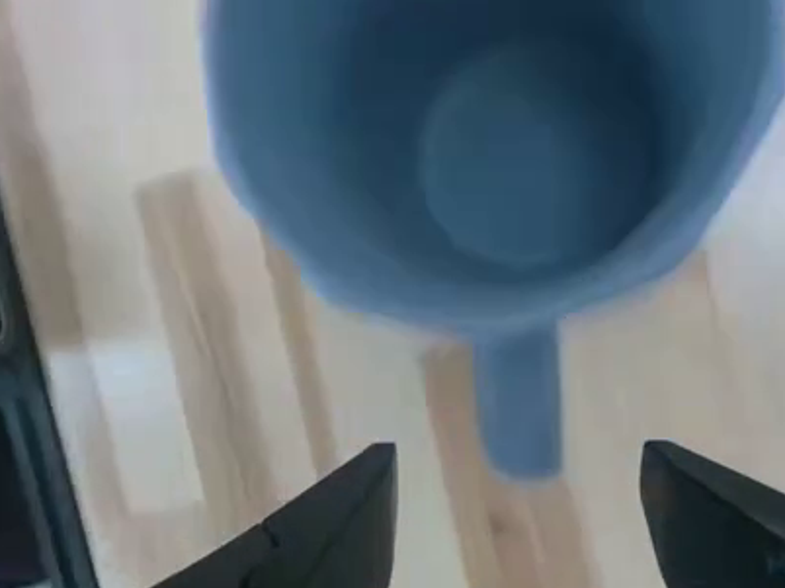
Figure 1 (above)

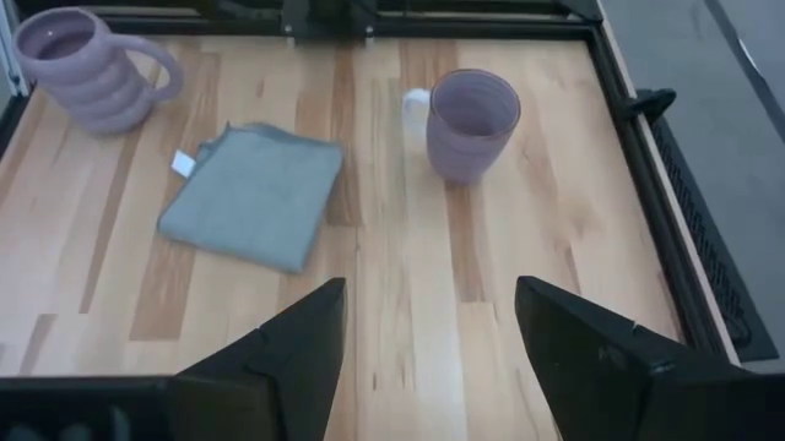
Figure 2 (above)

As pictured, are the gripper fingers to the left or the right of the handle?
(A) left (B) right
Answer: B
